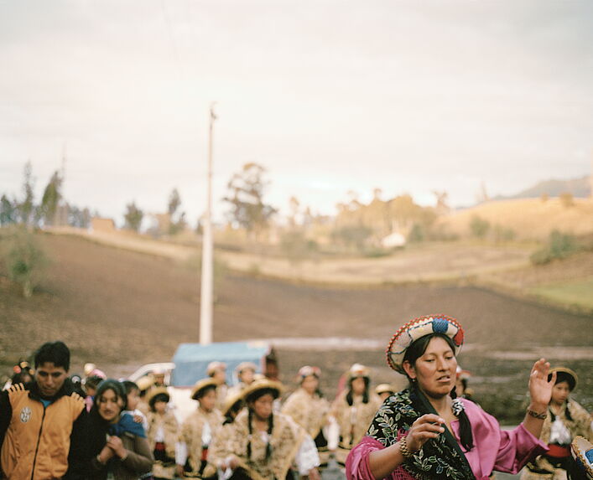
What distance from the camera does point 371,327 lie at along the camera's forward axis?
19.6m

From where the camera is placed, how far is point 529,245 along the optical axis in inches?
751

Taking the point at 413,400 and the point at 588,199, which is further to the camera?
the point at 588,199

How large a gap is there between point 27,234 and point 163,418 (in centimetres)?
1183

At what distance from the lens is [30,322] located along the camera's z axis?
50.5 feet

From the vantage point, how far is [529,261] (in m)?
18.7

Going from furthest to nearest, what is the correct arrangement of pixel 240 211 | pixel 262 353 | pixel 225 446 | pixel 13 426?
pixel 240 211 → pixel 262 353 → pixel 225 446 → pixel 13 426

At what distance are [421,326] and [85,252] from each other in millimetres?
18834

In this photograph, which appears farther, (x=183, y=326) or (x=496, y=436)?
(x=183, y=326)

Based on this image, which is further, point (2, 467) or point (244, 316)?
point (244, 316)

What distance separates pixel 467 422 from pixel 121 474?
2.31 metres

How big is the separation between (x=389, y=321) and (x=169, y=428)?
13.8 m

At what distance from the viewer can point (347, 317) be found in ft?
66.6

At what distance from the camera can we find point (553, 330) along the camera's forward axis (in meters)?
16.5

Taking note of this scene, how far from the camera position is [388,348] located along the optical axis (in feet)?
7.75

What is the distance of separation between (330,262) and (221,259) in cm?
412

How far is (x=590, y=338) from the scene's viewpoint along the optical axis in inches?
620

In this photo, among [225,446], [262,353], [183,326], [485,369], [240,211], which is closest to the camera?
[225,446]

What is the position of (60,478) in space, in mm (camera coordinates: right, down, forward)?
(-1205, 1222, 3084)

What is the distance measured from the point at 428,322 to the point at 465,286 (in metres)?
18.0

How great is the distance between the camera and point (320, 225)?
2503 centimetres

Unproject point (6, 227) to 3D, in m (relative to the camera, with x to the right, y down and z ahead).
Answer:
(-7.77, -0.34, 16.16)

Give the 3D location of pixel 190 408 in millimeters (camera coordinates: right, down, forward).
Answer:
(-1950, 3111, 11133)
